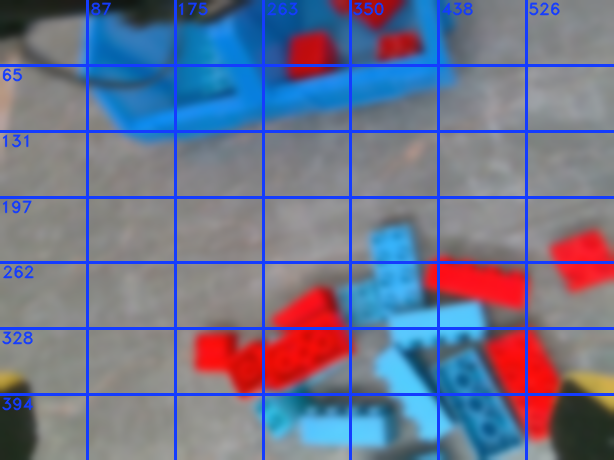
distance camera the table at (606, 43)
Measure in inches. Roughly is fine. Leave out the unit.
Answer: 14
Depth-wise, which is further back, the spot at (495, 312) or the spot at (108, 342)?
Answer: spot at (108, 342)
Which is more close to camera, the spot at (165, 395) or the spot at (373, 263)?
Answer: spot at (373, 263)
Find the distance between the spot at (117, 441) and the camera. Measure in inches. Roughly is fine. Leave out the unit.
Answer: 20
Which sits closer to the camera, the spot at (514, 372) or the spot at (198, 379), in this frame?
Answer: spot at (514, 372)
